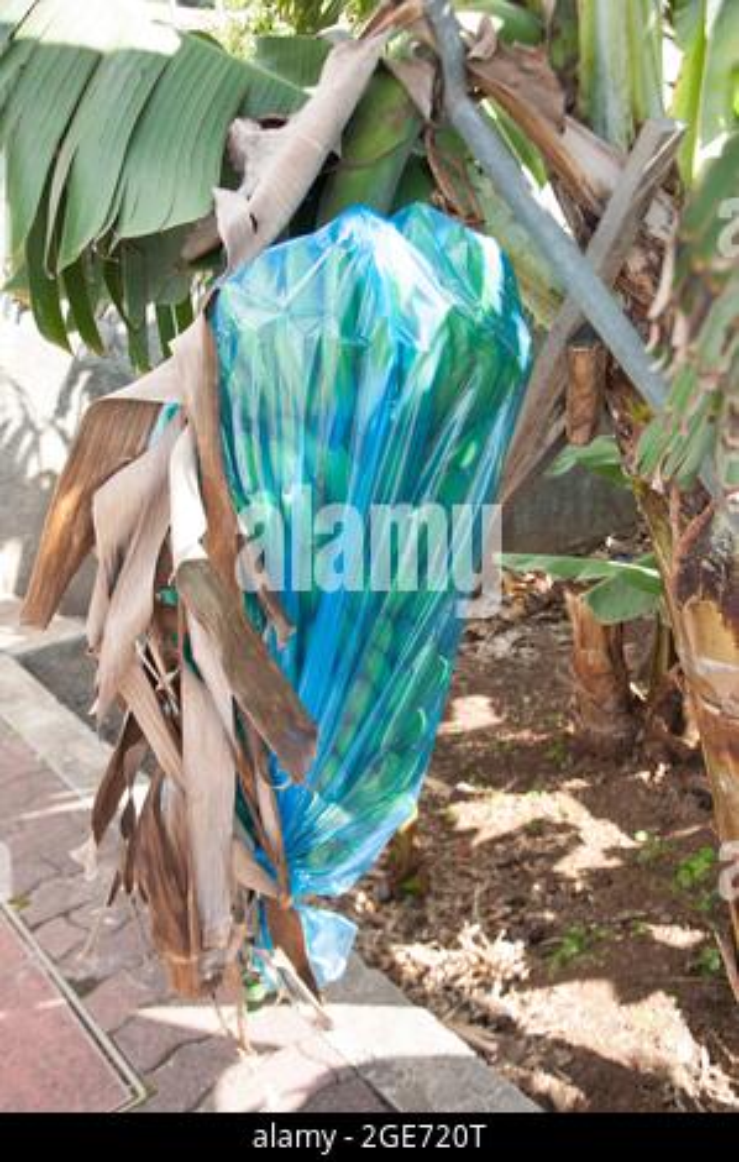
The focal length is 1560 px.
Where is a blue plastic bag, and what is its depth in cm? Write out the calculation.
Position in the image: (369, 443)
Edge pixels: (332, 977), (384, 221)
Apparent span = √((384 − 332)² + (977 − 221)²) = 758 px
Physical span ≈ 113.0 cm
Distance = focal length × physical span / apparent span = 1560 × 113.0 / 758 = 232.6 cm
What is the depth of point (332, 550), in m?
2.355
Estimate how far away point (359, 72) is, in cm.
243.3
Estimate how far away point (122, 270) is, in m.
3.050
